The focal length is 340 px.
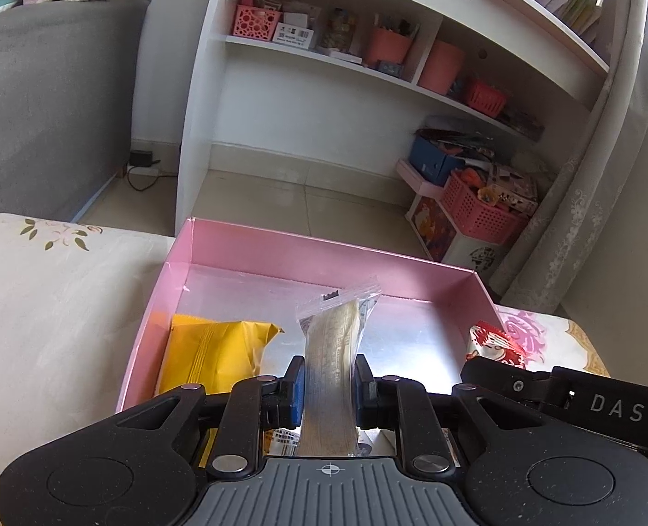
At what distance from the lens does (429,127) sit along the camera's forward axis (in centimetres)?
102.1

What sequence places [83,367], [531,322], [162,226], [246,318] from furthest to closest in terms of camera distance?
1. [162,226]
2. [531,322]
3. [246,318]
4. [83,367]

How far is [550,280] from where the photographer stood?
0.716 m

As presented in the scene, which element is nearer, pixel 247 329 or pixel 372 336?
pixel 247 329

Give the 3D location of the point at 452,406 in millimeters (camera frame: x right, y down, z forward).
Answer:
(36, 40, 86)

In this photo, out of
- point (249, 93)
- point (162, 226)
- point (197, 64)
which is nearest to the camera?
point (197, 64)

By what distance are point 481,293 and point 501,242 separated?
0.692 meters

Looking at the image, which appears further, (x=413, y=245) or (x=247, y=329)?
(x=413, y=245)

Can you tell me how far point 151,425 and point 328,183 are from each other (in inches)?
44.07

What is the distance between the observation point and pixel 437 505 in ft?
0.149

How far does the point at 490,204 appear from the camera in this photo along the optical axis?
0.782m

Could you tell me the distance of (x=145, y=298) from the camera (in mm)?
224

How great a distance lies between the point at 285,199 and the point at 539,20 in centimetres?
85.0

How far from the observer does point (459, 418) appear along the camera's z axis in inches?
3.15

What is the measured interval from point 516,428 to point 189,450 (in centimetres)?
8.1

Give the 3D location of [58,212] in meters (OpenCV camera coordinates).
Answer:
(-0.527, -0.108, 0.529)

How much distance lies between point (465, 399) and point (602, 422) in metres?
0.049

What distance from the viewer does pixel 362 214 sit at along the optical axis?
3.629 ft

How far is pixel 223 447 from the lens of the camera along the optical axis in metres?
0.063

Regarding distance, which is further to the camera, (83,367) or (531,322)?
(531,322)

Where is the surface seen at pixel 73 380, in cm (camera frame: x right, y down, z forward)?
(-15.3, 6.9, 15.9)

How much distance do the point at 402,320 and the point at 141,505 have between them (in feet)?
0.850

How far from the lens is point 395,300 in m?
0.298
